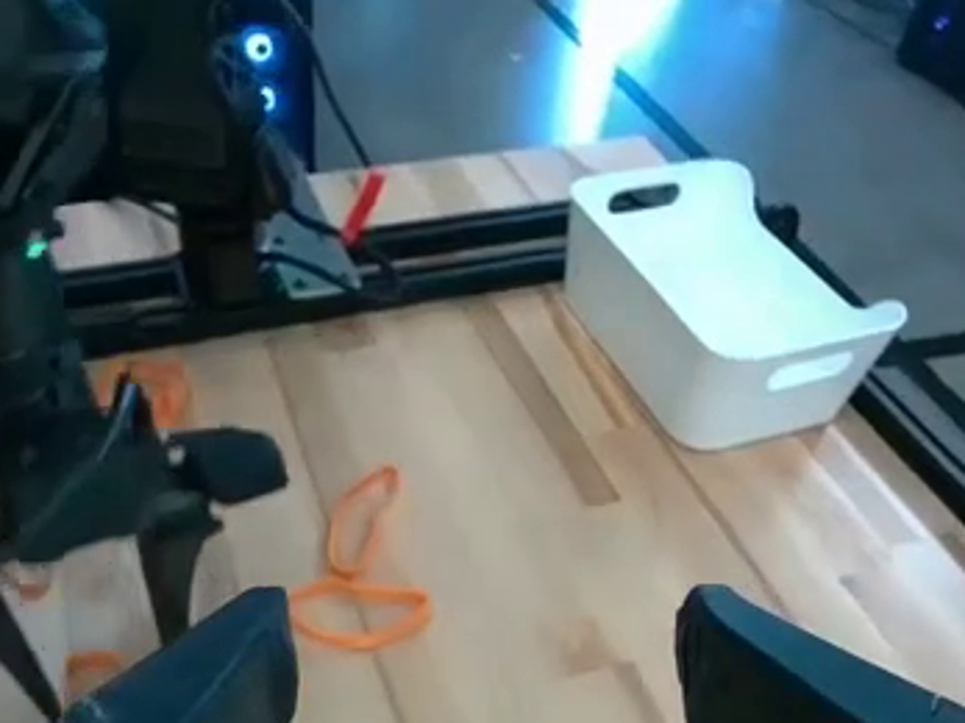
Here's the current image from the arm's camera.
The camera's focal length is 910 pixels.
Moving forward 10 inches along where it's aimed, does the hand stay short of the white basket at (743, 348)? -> yep
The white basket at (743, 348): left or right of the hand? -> right
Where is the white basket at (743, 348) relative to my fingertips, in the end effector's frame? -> 6.6 inches right, 2.0 inches down, 15.5 inches forward
